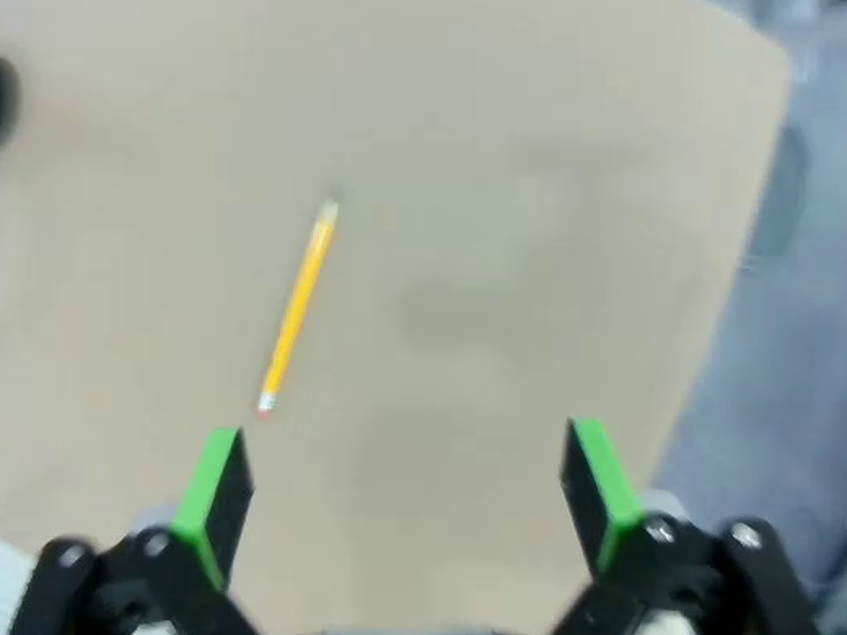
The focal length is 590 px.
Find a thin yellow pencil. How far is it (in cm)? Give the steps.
Position in the image: (323, 230)
Edge pixels: (261, 413), (334, 198)
Size in pixels = sqrt((334 - 261)^2 + (413 - 198)^2) = 227 px
True size: about 14.9 cm
Distance = focal length * true size / size in pixels = 590 * 14.9 / 227 = 38.7 cm
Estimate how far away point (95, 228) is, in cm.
36.4
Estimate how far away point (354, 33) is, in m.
0.350
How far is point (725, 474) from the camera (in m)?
1.308
